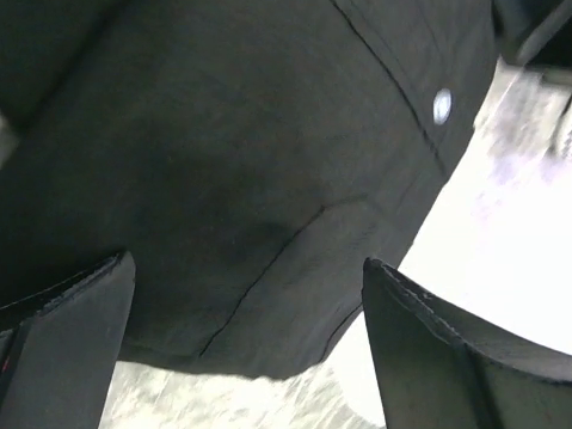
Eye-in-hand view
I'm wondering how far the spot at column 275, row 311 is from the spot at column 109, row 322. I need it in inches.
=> Around 3.9 inches, point to point.
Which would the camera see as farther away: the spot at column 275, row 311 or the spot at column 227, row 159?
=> The spot at column 275, row 311, it's more distant.
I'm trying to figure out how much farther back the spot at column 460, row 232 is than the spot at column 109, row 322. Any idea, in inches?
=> 12.5 inches behind.
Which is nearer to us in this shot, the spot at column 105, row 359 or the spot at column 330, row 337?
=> The spot at column 105, row 359.
